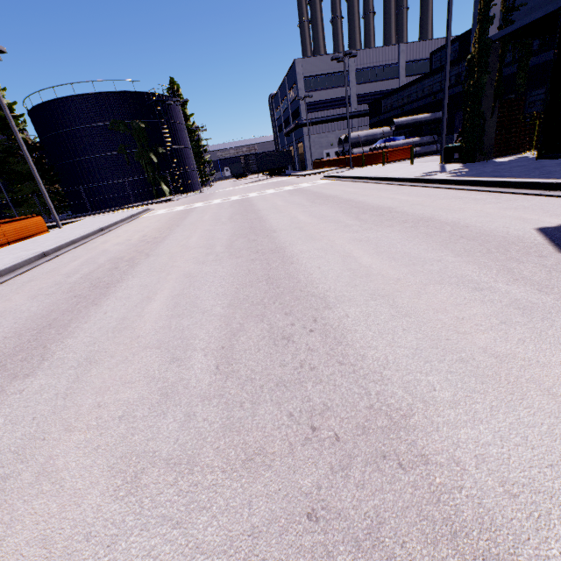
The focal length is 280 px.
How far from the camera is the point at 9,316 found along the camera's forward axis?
5.36m

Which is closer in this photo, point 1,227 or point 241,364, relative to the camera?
point 241,364

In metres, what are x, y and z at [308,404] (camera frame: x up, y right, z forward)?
(-1.01, 0.22, 2.29)

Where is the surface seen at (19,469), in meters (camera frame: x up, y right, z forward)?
(-1.46, -2.01, 2.16)

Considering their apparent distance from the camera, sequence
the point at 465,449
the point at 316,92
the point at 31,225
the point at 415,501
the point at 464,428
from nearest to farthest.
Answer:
1. the point at 415,501
2. the point at 465,449
3. the point at 464,428
4. the point at 31,225
5. the point at 316,92

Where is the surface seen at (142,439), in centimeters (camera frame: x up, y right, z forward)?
(-127, -110, 223)

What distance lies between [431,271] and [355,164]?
1159 inches

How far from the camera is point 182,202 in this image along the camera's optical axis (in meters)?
27.0

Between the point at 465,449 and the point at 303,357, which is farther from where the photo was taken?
the point at 303,357

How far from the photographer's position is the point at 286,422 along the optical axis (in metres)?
2.16

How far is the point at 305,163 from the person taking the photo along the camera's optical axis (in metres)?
47.2

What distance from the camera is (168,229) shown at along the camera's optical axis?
40.5 feet

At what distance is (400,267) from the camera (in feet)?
14.7

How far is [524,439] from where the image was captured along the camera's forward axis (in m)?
1.76

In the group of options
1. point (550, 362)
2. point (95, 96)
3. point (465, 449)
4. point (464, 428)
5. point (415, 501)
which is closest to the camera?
point (415, 501)

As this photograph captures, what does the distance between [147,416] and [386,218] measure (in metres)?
7.17

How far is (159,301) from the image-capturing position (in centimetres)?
485

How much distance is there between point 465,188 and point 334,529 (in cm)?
1091

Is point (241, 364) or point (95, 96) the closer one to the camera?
point (241, 364)

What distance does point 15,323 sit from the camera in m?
4.97

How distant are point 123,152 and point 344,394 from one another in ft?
132

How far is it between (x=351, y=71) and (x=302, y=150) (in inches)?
507

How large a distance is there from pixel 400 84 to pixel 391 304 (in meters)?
53.5
